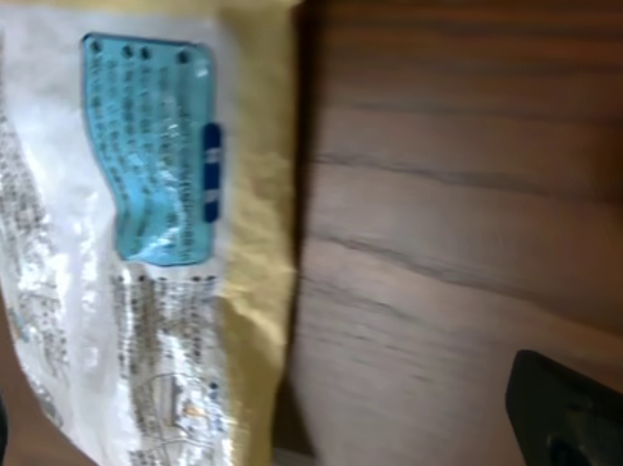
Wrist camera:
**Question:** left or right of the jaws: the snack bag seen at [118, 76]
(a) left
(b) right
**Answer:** (a) left

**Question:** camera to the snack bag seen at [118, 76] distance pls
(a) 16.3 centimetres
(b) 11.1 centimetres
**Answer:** (b) 11.1 centimetres

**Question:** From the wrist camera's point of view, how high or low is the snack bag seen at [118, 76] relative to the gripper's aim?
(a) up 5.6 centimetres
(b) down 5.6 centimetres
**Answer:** (a) up 5.6 centimetres

